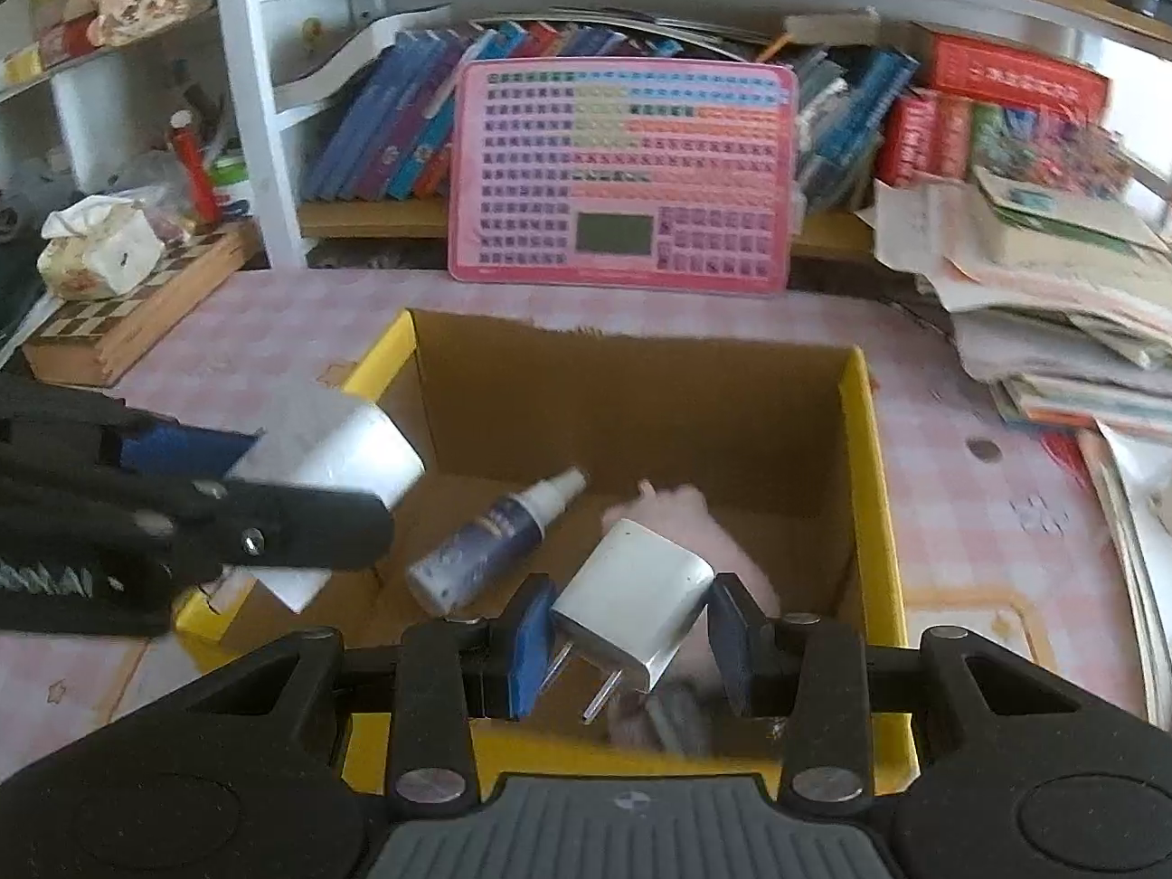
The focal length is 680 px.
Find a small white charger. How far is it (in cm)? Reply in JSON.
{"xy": [637, 609], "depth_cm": 13.2}
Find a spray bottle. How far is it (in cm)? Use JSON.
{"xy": [497, 542], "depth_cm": 33.7}
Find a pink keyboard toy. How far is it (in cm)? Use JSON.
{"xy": [624, 171], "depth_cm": 58.4}
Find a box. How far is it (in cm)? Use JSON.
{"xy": [873, 478], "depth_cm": 24.9}
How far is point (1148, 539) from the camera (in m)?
0.344
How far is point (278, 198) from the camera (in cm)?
62.5
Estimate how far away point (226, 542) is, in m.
0.106
